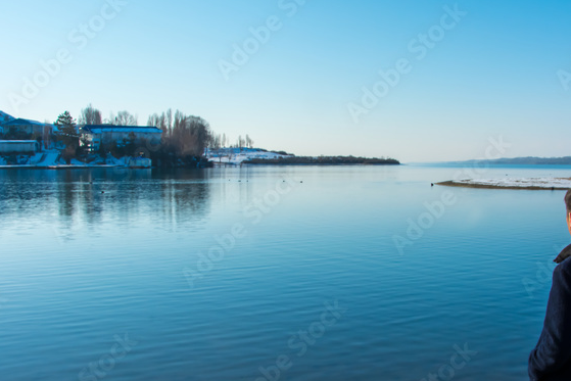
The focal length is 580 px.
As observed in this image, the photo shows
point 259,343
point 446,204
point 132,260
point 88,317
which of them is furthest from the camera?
point 446,204

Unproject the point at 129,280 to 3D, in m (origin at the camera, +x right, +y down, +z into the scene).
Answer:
(-4.06, 2.39, 15.56)

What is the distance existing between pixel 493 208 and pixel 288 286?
80.7ft

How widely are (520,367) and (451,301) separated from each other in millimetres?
4147

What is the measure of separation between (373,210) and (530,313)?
2323cm

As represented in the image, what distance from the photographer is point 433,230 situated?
82.2 feet

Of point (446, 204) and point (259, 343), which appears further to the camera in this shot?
point (446, 204)

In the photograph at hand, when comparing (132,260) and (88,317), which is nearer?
(88,317)

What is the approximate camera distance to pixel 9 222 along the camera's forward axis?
97.2ft

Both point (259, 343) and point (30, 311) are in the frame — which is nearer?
point (259, 343)

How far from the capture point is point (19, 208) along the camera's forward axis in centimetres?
3707

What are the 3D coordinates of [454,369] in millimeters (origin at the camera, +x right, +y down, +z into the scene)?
(2530, 2680, 8372)

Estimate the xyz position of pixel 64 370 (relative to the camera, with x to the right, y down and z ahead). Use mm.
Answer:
(-3290, 2719, 8913)

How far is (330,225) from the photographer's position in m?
27.3

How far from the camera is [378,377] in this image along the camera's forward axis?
8161mm

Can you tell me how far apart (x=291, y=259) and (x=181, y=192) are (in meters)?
36.2

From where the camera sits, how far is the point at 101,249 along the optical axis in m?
20.7

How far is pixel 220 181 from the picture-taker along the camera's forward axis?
79733 mm

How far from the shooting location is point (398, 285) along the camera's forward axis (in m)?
14.2

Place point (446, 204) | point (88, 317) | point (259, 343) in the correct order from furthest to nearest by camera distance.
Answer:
1. point (446, 204)
2. point (88, 317)
3. point (259, 343)

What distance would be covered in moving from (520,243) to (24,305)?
16499 mm

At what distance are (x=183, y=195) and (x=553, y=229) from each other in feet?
103

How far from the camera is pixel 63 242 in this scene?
22.6 m
